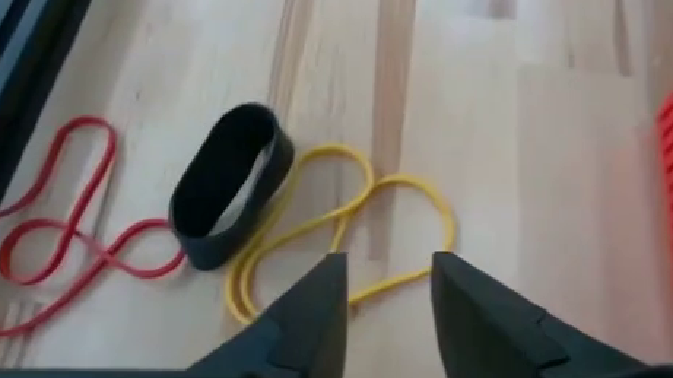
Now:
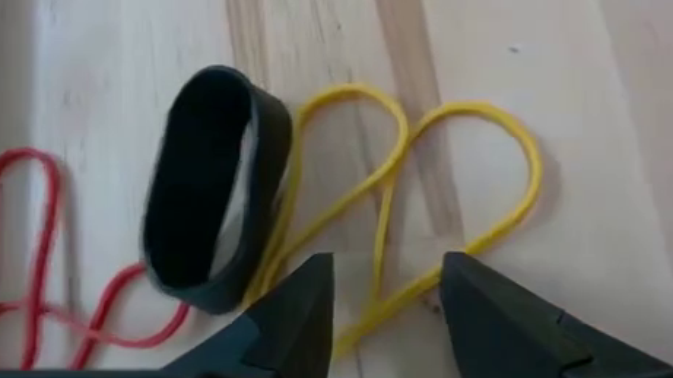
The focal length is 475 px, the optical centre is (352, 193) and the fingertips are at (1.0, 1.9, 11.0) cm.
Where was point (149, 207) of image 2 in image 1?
[180, 184]
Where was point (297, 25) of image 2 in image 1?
[316, 95]
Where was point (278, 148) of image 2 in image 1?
[279, 170]
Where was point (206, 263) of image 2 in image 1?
[208, 228]
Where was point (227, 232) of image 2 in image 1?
[226, 216]
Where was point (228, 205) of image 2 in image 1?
[233, 198]
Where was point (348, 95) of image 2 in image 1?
[336, 153]
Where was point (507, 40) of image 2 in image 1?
[451, 146]
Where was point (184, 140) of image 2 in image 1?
[218, 147]
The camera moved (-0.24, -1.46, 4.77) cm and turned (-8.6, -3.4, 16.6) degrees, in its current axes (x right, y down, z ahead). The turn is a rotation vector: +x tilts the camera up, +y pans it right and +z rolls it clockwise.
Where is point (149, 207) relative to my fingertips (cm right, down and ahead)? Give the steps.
Same point in image 1: (180, 184)
Lens distortion: small
Without the rotation = (180, 184) rotated by (8.6, 3.4, -16.6) degrees = (204, 159)
Disparity in x = 204 - 149 = 55 px
Pixels from centre = 204 - 352 = -148 px
Depth = (focal length · move right - pixels from centre · move ahead) / disparity = (475 · (-0.24) - (-148) · 4.77) / 55 = (-114 - (-705.96)) / 55 = 591.96 / 55 = 10.8 cm
Right of the camera = (x - centre x) · depth / focal length = (149 - 352) · 10.8 / 475 = -4.6 cm
Down from the camera = (y - centre y) · depth / focal length = (207 - 193) · 10.8 / 475 = 0.3 cm
Offset = (right, down, depth) - fingertips = (-4.6, 0.3, 10.8) - (1.0, 1.9, 11.0) = (-5.6, -1.6, -0.2) cm
Between the fingers? no
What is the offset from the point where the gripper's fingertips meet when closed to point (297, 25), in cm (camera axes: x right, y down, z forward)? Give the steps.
Same point in image 1: (316, 95)
Lens distortion: small
Without the rotation = (316, 95) rotated by (8.6, 3.4, -16.6) degrees = (305, 30)
Disparity in x = 305 - 297 = 8 px, too small to triangulate
Depth ≈ 12.7 cm
Right of the camera = (x - centre x) · depth / focal length = (297 - 352) · 12.7 / 475 = -1.5 cm
Down from the camera = (y - centre y) · depth / focal length = (25 - 193) · 12.7 / 475 = -4.5 cm
Offset = (right, down, depth) - fingertips = (-1.5, -4.5, 12.7) - (1.0, 1.9, 11.0) = (-2.5, -6.4, 1.7) cm
Between the fingers? no
